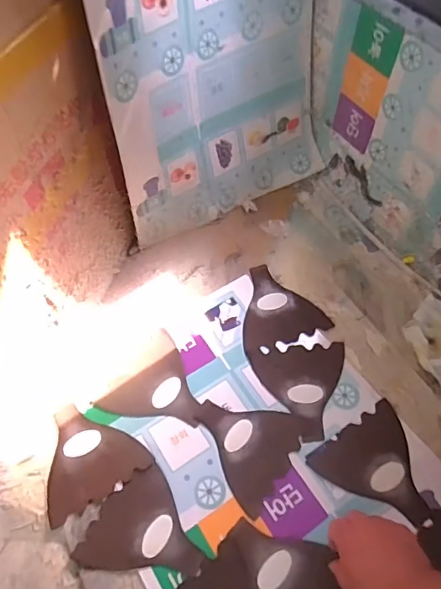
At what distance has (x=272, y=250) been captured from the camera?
2.568ft

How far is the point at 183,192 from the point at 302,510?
49.9 cm

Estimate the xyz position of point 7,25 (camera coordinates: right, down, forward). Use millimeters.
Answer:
(-197, -248, 430)

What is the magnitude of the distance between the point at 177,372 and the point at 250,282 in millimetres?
189

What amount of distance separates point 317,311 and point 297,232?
15.4cm

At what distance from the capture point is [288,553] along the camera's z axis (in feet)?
1.827

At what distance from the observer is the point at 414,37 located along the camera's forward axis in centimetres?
58.8

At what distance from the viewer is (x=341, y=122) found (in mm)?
773

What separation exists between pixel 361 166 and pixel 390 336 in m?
0.288

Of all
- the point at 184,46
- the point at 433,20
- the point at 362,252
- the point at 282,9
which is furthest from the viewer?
the point at 362,252

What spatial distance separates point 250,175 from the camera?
0.816m

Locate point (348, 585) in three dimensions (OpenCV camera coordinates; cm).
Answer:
(13.2, 30.0, 48.2)

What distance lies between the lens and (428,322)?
705mm

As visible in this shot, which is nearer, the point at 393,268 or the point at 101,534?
the point at 101,534

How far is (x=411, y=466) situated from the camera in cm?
60.6

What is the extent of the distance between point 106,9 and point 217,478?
1.855 ft

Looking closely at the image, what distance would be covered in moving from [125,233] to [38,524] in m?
0.431

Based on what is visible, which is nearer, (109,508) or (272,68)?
(109,508)

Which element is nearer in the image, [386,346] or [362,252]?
[386,346]

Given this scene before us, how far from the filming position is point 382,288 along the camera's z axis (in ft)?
2.389

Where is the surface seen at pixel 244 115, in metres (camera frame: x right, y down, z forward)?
(0.038, -0.288, 0.752)

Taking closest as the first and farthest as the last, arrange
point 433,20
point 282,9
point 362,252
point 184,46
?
point 433,20 → point 184,46 → point 282,9 → point 362,252

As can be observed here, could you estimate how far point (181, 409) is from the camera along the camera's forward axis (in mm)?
640
